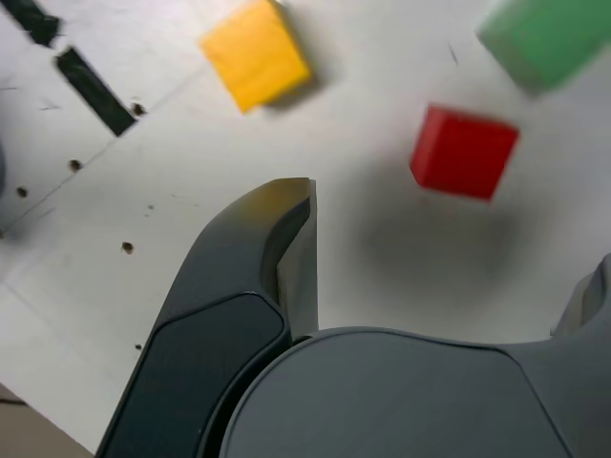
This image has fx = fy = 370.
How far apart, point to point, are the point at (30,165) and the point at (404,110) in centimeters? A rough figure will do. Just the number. 26
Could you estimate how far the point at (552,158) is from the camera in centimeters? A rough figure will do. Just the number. 22
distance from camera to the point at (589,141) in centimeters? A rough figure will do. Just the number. 21
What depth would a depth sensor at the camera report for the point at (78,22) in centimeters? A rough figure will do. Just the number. 22
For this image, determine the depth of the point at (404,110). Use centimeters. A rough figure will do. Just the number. 22
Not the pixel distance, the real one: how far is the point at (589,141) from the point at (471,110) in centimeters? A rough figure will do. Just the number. 7
